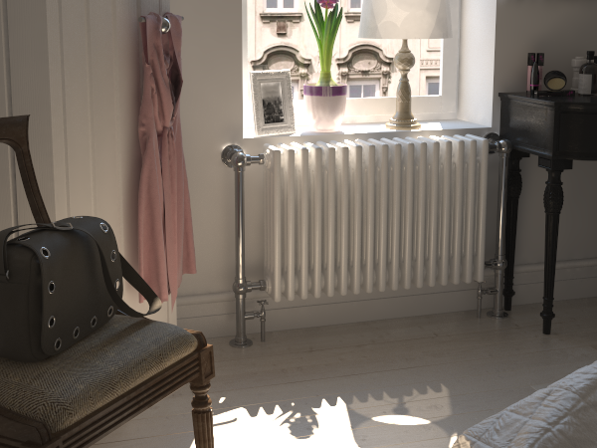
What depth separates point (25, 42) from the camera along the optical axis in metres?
2.07

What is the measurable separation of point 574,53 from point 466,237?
0.83m

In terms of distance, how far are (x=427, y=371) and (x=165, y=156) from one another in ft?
3.53

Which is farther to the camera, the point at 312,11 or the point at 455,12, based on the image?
the point at 455,12

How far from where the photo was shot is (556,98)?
303cm

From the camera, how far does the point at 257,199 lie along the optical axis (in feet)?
9.96

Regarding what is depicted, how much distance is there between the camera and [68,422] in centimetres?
152

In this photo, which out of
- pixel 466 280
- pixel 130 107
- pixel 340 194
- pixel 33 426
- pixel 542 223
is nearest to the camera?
pixel 33 426

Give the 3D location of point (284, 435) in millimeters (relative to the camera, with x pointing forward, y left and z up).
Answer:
(2405, 40, -564)

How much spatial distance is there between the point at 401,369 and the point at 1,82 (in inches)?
59.8

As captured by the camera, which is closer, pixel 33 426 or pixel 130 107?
pixel 33 426

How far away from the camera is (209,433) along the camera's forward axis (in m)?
1.91

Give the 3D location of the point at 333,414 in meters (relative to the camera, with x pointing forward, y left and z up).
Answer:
(2.53, -0.10, -0.53)

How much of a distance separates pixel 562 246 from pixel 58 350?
7.70 ft

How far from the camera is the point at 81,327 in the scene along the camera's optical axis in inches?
67.6

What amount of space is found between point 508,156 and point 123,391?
199cm

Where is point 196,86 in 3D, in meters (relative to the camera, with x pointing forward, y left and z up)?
(2.88, 0.34, 0.46)

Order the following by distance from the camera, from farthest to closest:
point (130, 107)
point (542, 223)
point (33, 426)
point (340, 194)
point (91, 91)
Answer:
point (542, 223)
point (340, 194)
point (130, 107)
point (91, 91)
point (33, 426)

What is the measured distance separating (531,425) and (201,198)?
1591 millimetres

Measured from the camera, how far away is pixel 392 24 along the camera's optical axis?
300 cm

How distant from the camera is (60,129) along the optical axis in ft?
7.12

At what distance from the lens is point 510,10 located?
3.17m
